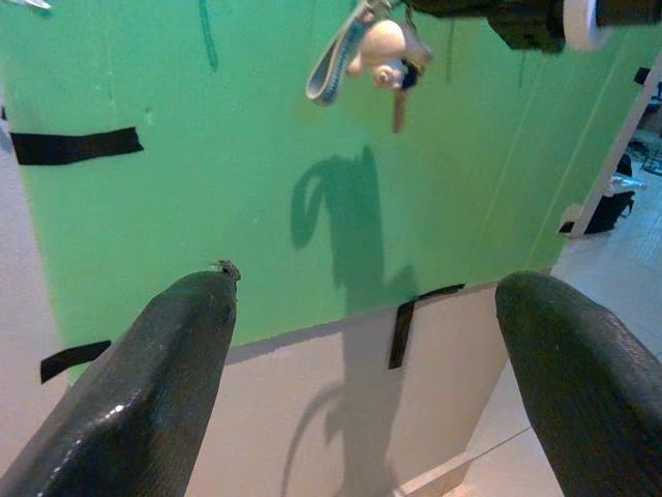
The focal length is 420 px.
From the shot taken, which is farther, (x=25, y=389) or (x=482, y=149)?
(x=482, y=149)

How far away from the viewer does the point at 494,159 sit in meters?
0.43

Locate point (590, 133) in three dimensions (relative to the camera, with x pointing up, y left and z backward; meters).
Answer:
(0.134, -0.293, -0.490)

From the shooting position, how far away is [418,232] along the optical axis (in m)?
0.43

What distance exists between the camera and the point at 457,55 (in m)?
0.34

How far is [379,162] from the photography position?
357 millimetres

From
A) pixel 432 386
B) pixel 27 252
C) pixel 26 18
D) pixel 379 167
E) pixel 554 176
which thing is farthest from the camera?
pixel 432 386

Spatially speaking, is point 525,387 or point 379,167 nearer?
point 525,387

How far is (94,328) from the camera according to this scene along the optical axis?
0.30 metres

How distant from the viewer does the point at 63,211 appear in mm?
255

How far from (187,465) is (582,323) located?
7.3 centimetres

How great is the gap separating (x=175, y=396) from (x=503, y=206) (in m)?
0.47

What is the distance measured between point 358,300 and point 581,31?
30.3 centimetres

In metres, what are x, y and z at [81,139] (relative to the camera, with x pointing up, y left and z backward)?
(0.063, 0.147, -0.242)

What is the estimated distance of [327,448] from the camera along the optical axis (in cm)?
55.2

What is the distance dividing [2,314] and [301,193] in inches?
8.43

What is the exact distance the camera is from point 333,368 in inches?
18.61

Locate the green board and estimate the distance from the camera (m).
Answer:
[260, 155], 0.301 m
